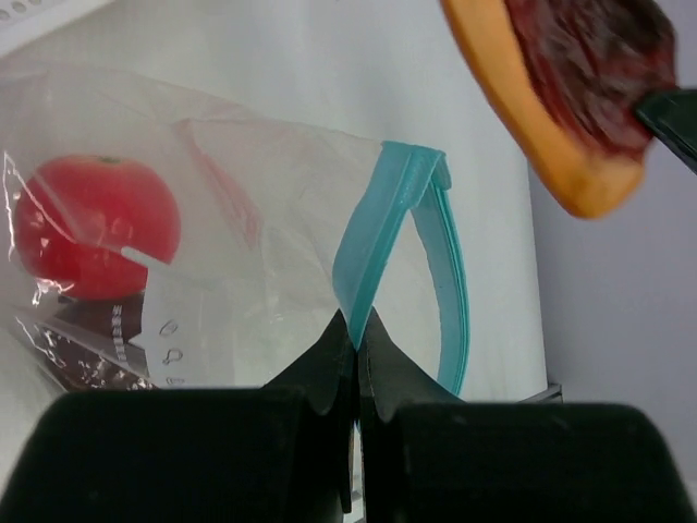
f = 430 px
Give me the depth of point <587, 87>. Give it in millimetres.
203mm.
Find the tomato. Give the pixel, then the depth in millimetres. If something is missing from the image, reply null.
<98, 223>, 257mm
